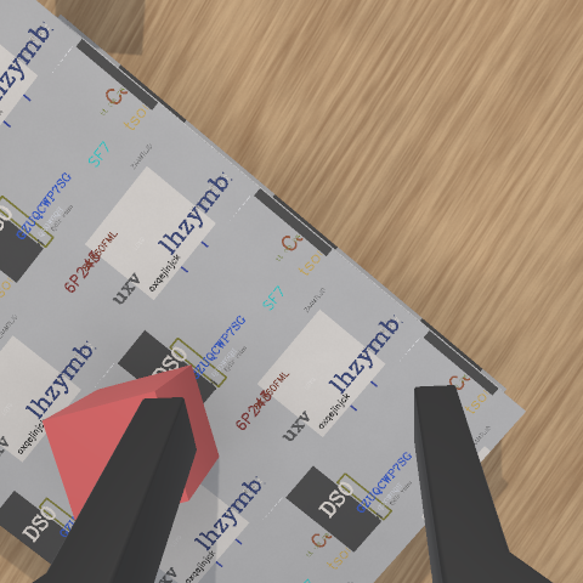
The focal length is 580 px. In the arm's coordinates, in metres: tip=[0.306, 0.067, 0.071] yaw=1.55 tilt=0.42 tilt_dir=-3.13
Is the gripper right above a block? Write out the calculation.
Block: at (107, 419)
Spot straight below the gripper: (332, 340)
Offset right in the image: about -0.069 m
Offset up in the image: about -0.015 m
Image right, in the arm's axes = (cos(yaw), sin(yaw)) = (cos(1.55), sin(1.55)) = (0.021, 1.000)
Image up, in the arm's axes = (-sin(yaw), cos(yaw)) = (-1.000, 0.021)
Move = offset right * image right + offset up * image up = -0.069 * (0.021, 1.000) + (-0.015) * (-1.000, 0.021) = (0.014, -0.069) m
New position = tip + move = (0.306, 0.067) + (0.014, -0.069) = (0.320, -0.002) m
Distance to move = sqrt(0.014^2 + (-0.069)^2) = 0.070 m
Lined up (within 0.02 m)? 0.070 >= 0.02, so no
